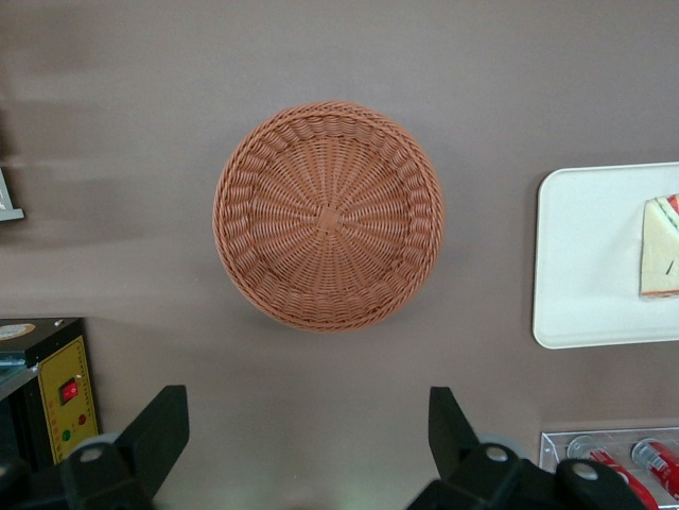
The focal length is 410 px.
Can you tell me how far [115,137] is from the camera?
0.546 metres

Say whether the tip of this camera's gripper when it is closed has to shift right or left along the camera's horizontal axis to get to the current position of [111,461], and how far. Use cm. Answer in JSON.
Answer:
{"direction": "left", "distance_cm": 4.6}

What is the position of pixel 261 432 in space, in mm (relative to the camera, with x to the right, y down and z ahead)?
(-127, 270, 643)

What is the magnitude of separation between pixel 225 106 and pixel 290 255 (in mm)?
215

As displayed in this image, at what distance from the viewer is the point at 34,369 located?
486mm

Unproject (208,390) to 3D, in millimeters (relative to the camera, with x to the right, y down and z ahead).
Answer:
(-204, 198, 626)

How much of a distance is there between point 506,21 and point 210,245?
1.620ft

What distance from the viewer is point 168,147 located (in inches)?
21.67

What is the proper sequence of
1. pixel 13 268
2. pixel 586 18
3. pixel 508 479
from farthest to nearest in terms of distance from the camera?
pixel 13 268 > pixel 586 18 > pixel 508 479

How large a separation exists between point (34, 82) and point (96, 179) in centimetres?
13.7

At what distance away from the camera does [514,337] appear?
62.0 cm

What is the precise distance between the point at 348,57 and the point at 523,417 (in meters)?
0.593

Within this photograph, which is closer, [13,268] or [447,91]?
[447,91]

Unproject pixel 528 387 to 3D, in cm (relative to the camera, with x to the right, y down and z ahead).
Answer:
(29.0, 19.7, 63.8)

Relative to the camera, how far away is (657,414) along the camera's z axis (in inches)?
25.68

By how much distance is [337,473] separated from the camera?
26.01 inches

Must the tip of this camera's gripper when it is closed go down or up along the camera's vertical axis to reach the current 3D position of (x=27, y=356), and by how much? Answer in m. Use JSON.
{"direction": "down", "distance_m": 0.059}

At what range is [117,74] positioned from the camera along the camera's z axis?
530mm

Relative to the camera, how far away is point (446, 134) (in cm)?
55.6

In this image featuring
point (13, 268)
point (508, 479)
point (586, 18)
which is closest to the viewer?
point (508, 479)

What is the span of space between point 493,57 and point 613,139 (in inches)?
7.97

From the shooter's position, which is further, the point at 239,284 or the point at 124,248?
the point at 124,248

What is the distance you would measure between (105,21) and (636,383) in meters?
0.913

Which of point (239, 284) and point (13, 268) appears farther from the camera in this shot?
point (13, 268)

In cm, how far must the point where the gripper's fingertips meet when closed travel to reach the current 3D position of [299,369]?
47.5

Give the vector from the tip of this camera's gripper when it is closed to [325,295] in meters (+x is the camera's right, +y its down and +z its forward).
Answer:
(-0.012, -0.003, 0.418)

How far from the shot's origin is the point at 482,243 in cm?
58.9
